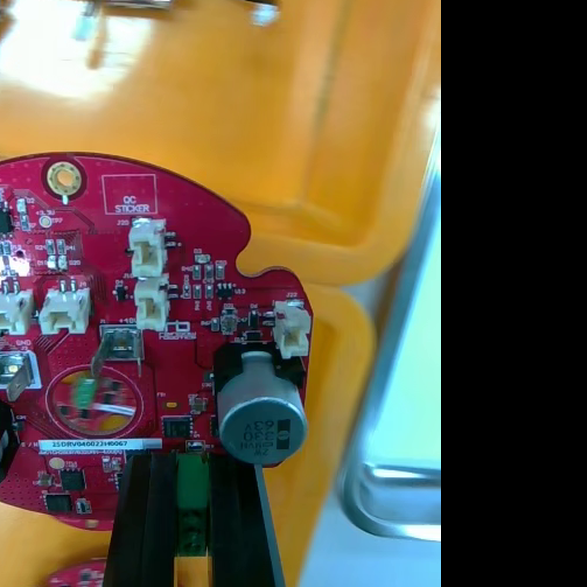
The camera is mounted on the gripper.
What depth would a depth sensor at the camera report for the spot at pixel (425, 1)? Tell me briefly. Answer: Maybe 15 cm.
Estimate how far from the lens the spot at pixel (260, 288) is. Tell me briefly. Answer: Close to 10 cm.
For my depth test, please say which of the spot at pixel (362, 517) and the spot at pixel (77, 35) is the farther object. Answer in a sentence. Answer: The spot at pixel (362, 517) is the farther one.
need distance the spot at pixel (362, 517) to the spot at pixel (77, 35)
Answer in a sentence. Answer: It's about 28 cm.
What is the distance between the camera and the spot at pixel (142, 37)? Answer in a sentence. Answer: Its depth is about 19 cm.
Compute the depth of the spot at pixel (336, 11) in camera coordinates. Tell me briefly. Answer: Looks like 21 cm.
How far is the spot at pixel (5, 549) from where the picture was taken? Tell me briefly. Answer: About 26 cm from the camera.
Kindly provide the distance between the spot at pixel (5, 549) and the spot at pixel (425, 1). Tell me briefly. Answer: Somewhere around 33 cm.
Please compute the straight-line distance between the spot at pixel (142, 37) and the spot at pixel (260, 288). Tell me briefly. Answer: Around 15 cm.
